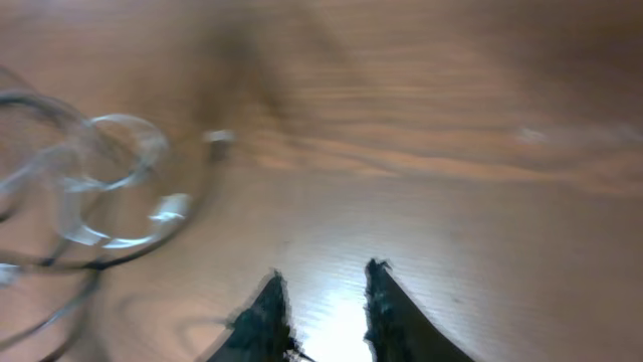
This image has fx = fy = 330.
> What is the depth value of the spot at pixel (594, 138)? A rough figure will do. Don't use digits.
twenty-six centimetres
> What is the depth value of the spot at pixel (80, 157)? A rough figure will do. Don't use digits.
fifty-one centimetres
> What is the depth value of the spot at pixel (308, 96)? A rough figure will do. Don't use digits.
thirty-six centimetres
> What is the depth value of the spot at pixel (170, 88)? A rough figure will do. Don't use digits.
forty-four centimetres
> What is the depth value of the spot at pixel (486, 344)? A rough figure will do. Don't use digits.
twenty-eight centimetres
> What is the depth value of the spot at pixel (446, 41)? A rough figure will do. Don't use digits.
thirty-one centimetres
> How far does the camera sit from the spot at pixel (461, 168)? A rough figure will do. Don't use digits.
thirty centimetres
